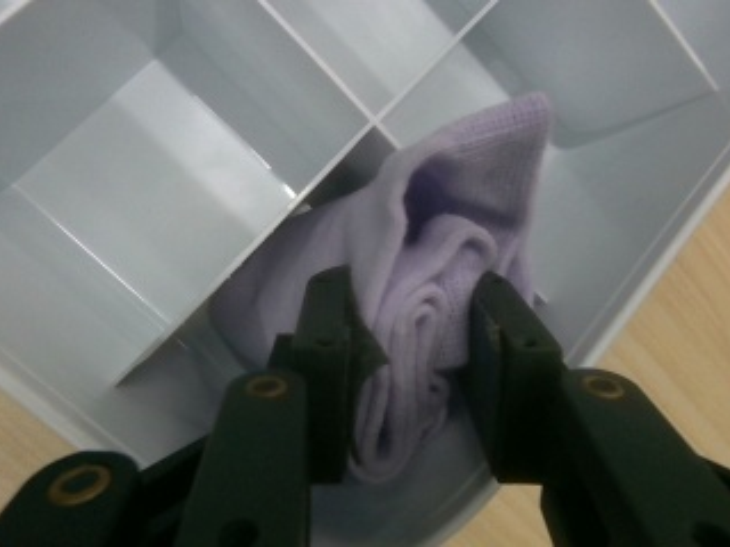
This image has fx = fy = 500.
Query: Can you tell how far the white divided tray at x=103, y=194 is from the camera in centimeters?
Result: 14.2
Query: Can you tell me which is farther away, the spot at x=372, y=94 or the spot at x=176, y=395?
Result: spot at x=372, y=94
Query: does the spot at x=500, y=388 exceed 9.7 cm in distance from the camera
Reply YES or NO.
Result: NO
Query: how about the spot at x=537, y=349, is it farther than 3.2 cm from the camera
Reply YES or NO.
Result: YES
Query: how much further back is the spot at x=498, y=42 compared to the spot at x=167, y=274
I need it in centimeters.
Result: 2.5
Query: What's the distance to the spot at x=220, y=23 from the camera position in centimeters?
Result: 12.4
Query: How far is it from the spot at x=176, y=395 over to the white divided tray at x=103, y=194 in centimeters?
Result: 6.4
